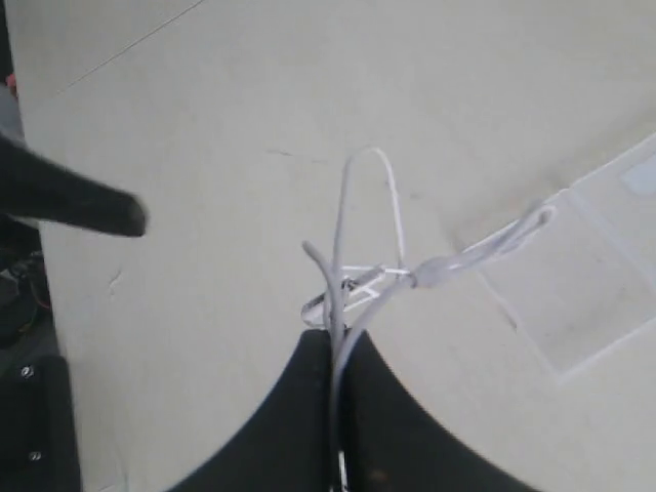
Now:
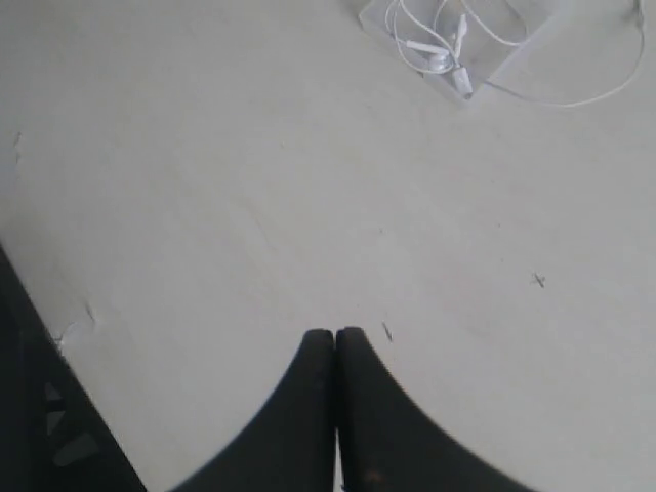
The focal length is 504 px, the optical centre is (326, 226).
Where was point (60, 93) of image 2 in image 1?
[165, 243]
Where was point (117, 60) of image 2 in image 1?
[222, 227]
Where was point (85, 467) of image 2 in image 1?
out of view
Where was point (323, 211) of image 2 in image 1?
hidden
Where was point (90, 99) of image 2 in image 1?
[189, 257]
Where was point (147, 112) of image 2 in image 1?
[236, 284]
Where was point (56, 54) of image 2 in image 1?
[171, 206]
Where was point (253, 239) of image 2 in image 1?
hidden
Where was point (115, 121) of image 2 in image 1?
[205, 284]
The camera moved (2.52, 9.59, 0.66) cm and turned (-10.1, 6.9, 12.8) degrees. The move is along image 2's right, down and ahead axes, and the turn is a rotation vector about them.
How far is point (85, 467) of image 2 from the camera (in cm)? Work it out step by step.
Match in image 1: out of view, so can't triangulate
Estimated depth ≈ 50.6 cm
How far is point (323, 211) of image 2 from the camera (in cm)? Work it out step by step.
Match in image 1: hidden, so can't triangulate
Estimated depth ≈ 38.8 cm
